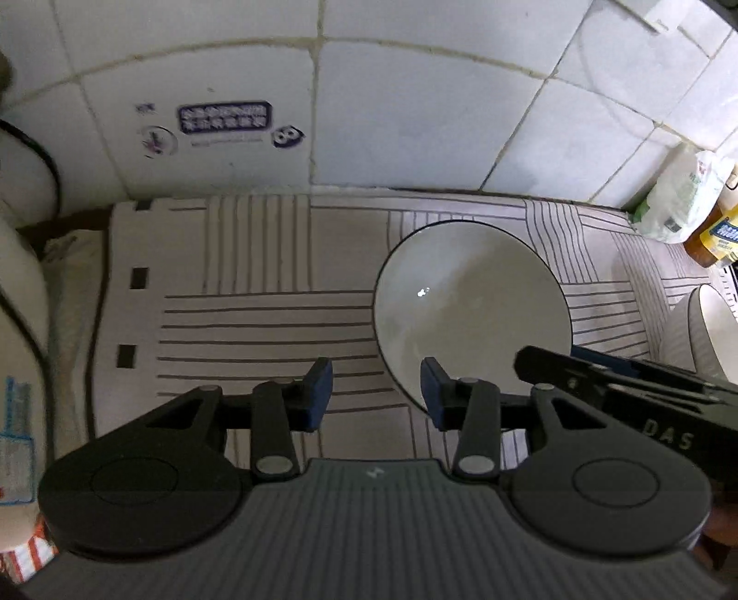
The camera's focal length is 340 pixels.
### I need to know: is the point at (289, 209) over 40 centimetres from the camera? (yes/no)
No.

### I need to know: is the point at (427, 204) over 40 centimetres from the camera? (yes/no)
No.

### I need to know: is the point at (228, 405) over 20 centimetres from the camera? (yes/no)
No.

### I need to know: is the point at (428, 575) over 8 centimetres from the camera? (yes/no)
No.

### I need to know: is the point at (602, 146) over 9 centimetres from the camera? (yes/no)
Yes.

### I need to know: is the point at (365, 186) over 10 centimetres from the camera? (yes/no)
Yes.

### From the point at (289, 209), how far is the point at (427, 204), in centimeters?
10.5 centimetres.

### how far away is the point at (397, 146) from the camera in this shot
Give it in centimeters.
22.1 centimetres.

